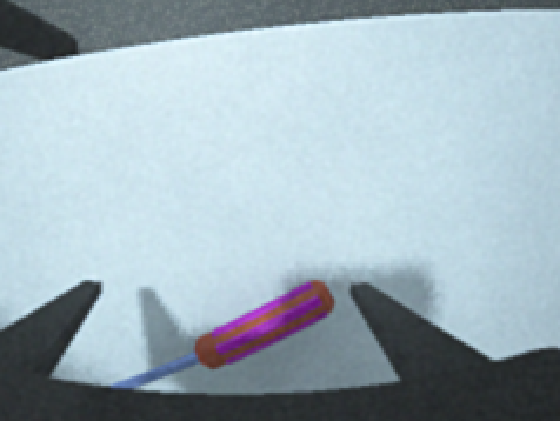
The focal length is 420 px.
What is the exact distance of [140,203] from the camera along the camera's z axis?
0.157 metres

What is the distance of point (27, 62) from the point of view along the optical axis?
2.927 feet

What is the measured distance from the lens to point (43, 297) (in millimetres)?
161

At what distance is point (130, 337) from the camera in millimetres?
170

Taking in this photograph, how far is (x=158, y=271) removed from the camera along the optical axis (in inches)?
6.49

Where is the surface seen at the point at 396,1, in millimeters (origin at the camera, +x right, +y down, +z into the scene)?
(332, -546, 1000)

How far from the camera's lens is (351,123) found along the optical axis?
0.162 m

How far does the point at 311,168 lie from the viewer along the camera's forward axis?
0.538ft

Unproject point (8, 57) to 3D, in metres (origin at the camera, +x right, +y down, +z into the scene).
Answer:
(-0.716, -0.379, 0.880)

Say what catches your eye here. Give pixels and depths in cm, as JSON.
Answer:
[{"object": "screwdriver", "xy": [250, 332], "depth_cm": 15.9}]

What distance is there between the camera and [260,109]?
156 millimetres
